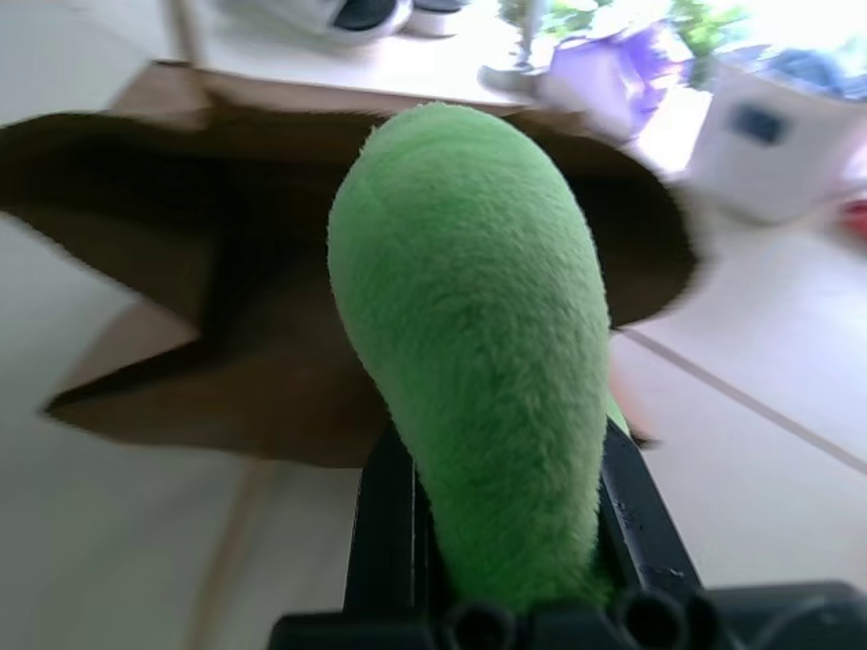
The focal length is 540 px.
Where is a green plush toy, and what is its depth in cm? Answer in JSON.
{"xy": [465, 267], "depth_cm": 5.7}
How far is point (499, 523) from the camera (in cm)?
5.8
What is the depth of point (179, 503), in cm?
17.7
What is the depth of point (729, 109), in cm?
33.9
